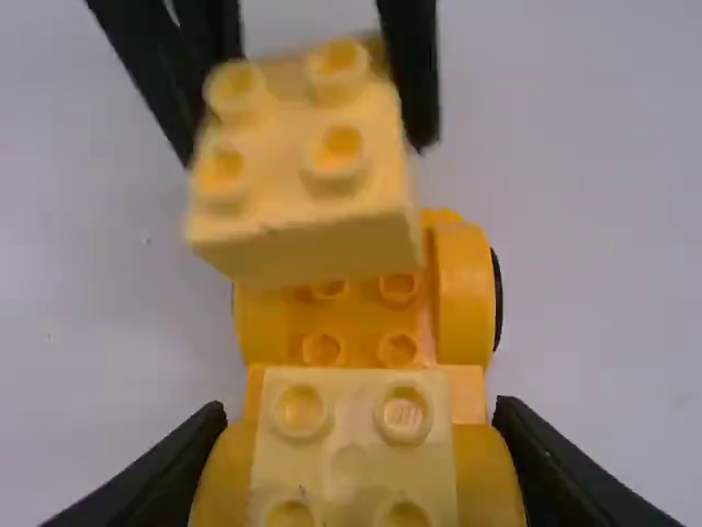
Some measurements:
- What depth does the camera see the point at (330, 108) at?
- Around 0.065 m.
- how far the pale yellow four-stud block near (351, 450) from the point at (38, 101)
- Around 0.193 m.
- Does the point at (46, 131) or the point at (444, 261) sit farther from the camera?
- The point at (46, 131).
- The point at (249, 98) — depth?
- Around 0.067 m.
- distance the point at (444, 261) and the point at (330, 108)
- Around 0.036 m.
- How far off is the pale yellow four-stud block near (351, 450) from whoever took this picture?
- Around 0.071 m.
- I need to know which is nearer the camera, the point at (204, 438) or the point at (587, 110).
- The point at (204, 438).
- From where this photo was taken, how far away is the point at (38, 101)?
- Around 0.174 m.
